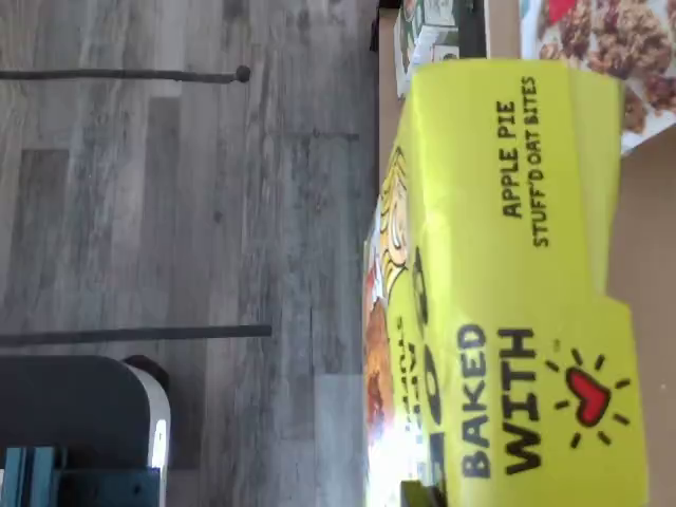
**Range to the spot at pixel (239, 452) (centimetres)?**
97.8 cm

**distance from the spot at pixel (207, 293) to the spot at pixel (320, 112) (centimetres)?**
37.9 cm

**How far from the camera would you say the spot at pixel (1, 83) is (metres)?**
1.129 m

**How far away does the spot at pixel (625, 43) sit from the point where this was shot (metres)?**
0.266 m

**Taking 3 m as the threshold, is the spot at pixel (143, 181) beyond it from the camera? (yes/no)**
no

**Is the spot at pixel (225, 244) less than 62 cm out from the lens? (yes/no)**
no

